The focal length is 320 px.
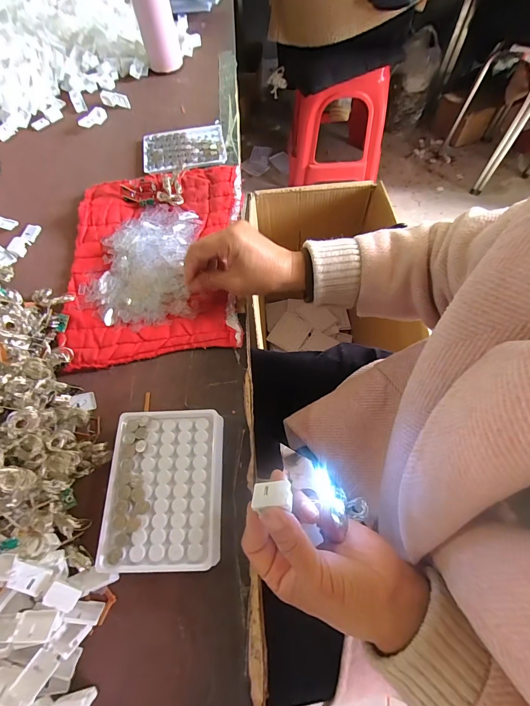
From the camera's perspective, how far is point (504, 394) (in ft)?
0.574

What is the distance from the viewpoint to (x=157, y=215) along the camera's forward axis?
0.459m

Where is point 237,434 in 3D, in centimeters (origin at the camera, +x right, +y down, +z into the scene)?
(-2.8, 8.4, 33.4)

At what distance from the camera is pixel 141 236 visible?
42.7 cm

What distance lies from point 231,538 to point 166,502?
2.72 inches

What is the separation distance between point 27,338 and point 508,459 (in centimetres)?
41.7

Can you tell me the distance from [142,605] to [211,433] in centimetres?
15.4

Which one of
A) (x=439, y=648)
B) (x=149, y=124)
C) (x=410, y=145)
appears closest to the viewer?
(x=439, y=648)

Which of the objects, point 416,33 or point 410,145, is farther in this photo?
point 410,145

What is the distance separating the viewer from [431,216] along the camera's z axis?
1435 millimetres

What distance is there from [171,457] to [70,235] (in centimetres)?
37.1

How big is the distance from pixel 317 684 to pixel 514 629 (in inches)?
12.75

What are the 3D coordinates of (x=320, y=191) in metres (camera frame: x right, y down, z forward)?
(0.136, -0.395, 0.792)

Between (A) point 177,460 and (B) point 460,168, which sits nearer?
(A) point 177,460

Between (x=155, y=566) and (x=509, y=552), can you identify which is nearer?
(x=509, y=552)

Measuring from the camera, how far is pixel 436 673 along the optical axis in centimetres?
20.3

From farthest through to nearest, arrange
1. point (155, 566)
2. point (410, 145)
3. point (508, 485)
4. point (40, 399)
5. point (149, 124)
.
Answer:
point (410, 145) > point (149, 124) > point (40, 399) > point (155, 566) > point (508, 485)

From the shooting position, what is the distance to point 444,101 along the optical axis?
4.907 feet

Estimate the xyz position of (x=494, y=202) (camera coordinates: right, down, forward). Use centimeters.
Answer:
(105.4, -69.3, 149.4)

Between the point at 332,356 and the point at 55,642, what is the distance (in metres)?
0.432

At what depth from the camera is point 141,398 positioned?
35.5 centimetres

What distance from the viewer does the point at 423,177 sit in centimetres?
149.0

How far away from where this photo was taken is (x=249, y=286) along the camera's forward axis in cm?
35.8
